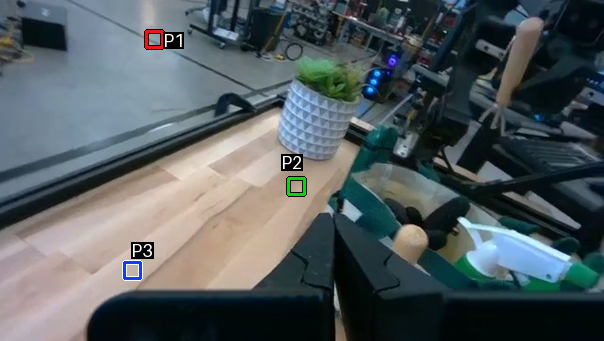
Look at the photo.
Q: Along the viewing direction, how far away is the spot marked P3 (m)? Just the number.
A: 0.291
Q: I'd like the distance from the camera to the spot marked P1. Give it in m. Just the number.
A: 3.413
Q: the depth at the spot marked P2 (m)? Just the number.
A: 0.499
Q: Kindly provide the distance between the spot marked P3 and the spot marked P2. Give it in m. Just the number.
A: 0.268
